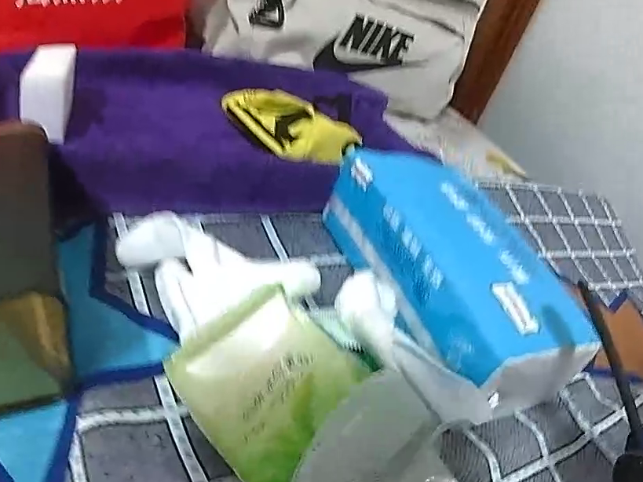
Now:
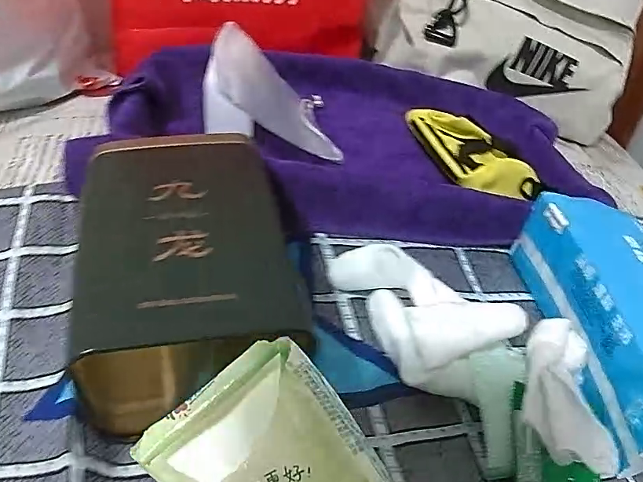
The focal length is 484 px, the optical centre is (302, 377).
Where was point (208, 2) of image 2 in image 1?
[38, 5]
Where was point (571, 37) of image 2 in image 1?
[407, 13]
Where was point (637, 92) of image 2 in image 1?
[487, 68]
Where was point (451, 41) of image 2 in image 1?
[278, 24]
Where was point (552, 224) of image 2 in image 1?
[358, 180]
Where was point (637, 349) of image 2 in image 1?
[450, 291]
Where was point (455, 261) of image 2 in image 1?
[261, 230]
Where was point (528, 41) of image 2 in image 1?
[359, 19]
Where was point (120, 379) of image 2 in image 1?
out of view
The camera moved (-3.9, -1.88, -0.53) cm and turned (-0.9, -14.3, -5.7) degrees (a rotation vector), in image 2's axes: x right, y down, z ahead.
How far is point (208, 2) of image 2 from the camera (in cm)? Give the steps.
Same point in image 1: (38, 5)
Lens distortion: too large to triangulate
Depth ≈ 30.8 cm
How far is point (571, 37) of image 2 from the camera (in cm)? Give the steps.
Same point in image 1: (407, 13)
Lens distortion: too large to triangulate
Depth ≈ 35.7 cm
